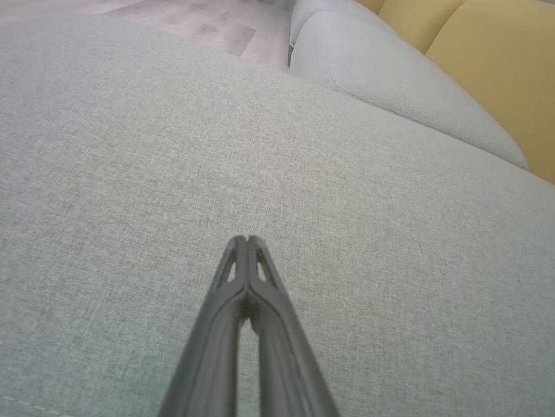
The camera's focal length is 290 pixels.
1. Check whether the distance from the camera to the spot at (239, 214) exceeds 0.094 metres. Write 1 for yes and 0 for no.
1
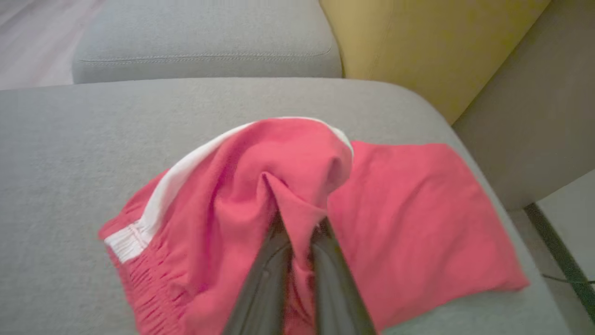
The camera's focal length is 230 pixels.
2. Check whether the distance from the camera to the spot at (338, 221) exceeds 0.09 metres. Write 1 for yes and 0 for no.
1
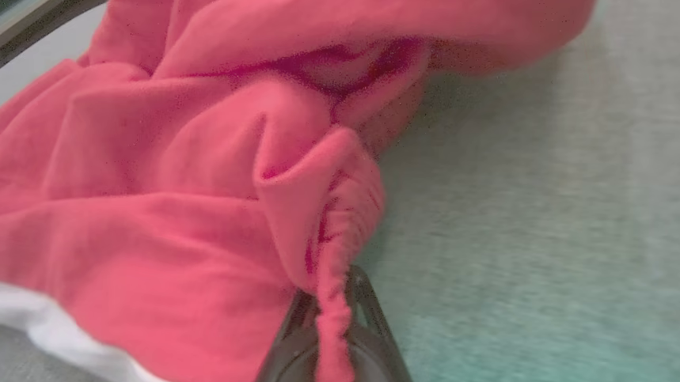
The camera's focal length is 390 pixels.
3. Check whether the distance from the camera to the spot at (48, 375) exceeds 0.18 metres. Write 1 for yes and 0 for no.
0
